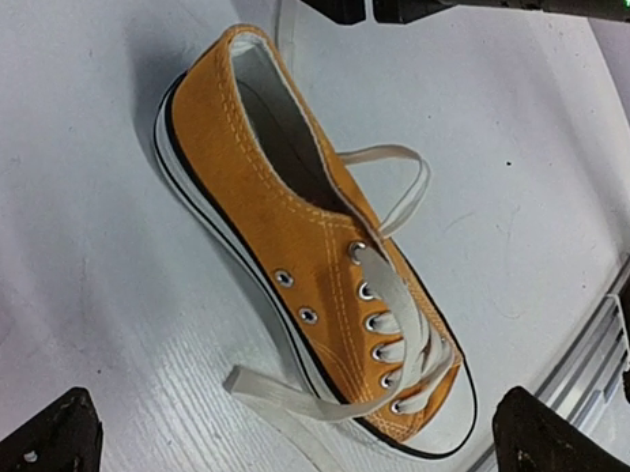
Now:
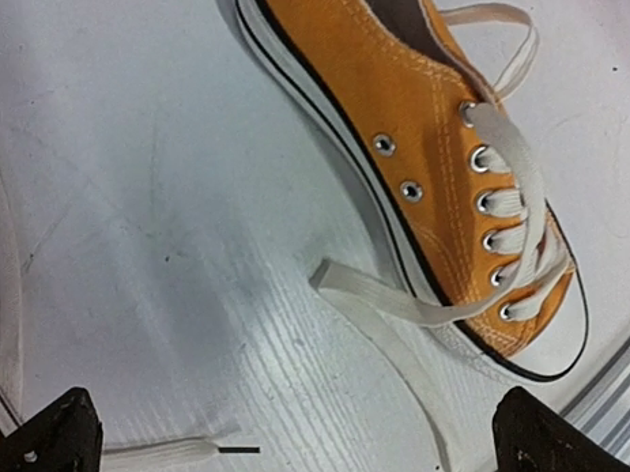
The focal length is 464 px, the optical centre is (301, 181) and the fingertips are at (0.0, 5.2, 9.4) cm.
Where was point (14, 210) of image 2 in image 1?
out of view
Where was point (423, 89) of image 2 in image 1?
[317, 236]
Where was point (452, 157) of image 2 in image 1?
[342, 289]
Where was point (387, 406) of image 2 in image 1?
out of view
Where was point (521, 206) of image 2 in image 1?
[401, 328]
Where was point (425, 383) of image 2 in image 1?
[332, 464]
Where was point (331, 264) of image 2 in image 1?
[241, 370]
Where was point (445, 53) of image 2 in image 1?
[339, 197]
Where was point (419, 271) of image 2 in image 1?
[319, 376]
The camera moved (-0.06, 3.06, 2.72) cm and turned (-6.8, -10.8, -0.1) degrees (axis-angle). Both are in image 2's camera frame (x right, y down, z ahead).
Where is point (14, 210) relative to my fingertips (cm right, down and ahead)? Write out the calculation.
Same point in image 1: out of view, so can't triangulate
Depth by eye ≈ 15.6 cm
Right of the camera ≈ -11.1 cm
Down from the camera ≈ 1.1 cm
Offset = (right, down, depth) - fingertips = (-11.1, 1.1, 15.6) - (0.0, 5.2, 9.4) = (-11.1, -4.1, 6.2) cm
Is that point where the fingertips would close? no
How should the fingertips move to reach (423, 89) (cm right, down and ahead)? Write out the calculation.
Same point in image 1: (317, 236)
Lens distortion: small
Without the rotation = (317, 236) rotated by (6.8, 10.8, 0.1) degrees = (406, 181)
Disparity in y = 181 - 89 = 92 px
Pixels from centre = 181 - 181 = 0 px
Depth = (focal length · move down - pixels from centre · move ahead) / disparity = (464 · 3.06 - 0 · 2.72) / 92 = (1419.84 - 0) / 92 = 1419.84 / 92 = 15.4 cm
Right of the camera ≈ 4.2 cm
Down from the camera ≈ -3.2 cm
Offset = (right, down, depth) - fingertips = (4.2, -3.2, 15.4) - (0.0, 5.2, 9.4) = (4.2, -8.4, 6.0) cm
Is that point where the fingertips would close? no
